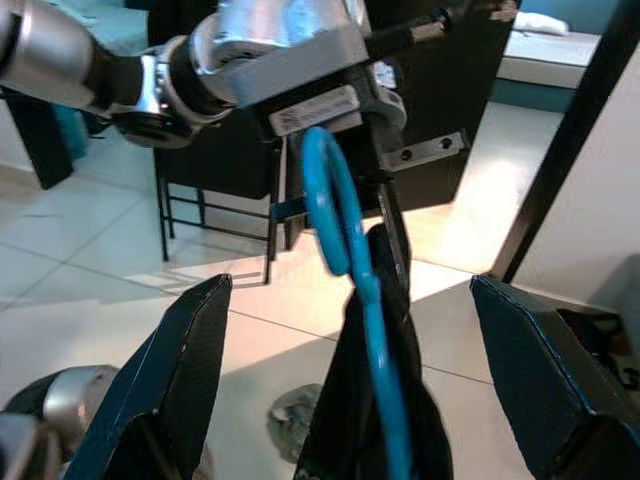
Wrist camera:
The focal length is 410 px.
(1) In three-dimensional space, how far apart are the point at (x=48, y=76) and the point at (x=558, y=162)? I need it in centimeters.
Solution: around 114.6 centimeters
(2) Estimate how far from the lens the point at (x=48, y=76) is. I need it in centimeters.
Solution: around 28.0 centimeters
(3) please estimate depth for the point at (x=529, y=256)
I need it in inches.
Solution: around 46.1 inches
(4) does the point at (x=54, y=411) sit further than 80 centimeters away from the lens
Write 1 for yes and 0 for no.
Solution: 0
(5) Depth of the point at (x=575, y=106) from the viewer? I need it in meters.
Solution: around 1.016 meters
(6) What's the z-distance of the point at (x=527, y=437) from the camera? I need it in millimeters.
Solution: around 80 millimeters
